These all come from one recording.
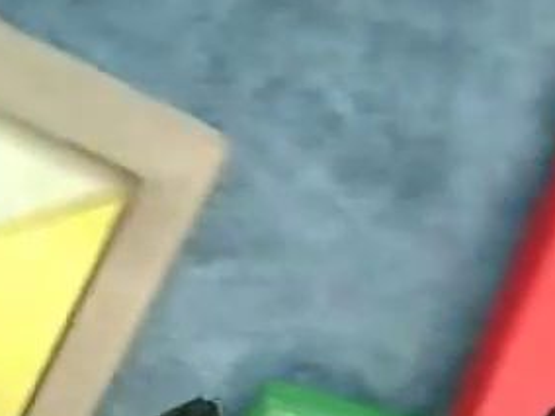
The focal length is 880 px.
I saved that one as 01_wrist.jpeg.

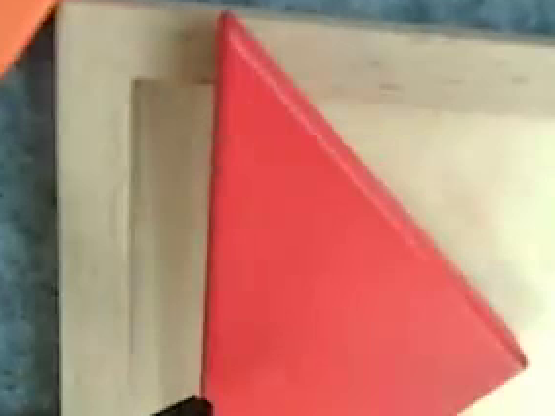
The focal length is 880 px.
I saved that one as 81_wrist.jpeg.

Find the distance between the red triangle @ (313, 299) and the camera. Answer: 12.3 cm
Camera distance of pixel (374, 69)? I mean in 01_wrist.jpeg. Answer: 13.9 cm
